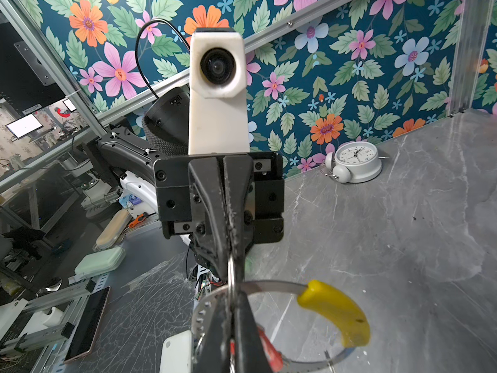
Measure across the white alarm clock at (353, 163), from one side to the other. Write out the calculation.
Actual size ≈ 11.6 cm
Edge pixels: (347, 144), (359, 182)
Size in pixels = √((359 − 347)² + (182 − 144)²) = 40 px
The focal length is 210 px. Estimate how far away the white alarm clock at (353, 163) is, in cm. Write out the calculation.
Distance = focal length × actual size ÷ size in pixels = 210 × 11.6 ÷ 40 = 60.9 cm
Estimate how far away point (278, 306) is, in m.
0.420
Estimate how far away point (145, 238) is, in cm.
76.1
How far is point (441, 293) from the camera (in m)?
0.335
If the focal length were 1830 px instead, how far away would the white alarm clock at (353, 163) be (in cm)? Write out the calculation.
Distance = focal length × actual size ÷ size in pixels = 1830 × 11.6 ÷ 40 = 530.7 cm
